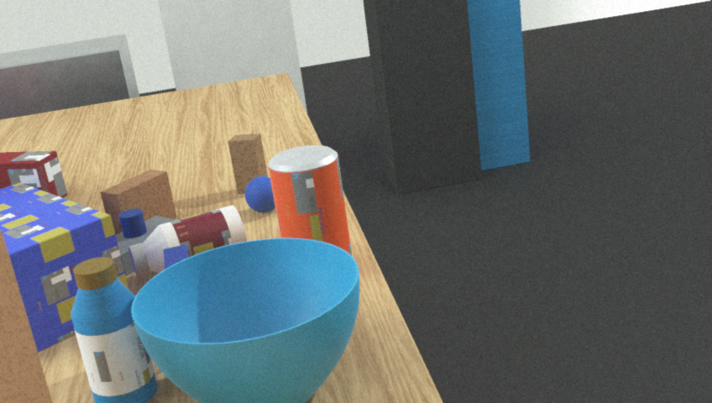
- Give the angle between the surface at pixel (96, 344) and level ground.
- approx. 90 degrees
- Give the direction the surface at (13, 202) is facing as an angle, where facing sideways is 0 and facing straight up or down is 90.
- approx. 90 degrees
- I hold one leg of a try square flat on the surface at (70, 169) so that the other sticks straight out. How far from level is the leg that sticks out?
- approx. 90 degrees
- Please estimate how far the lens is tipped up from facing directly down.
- approx. 69 degrees
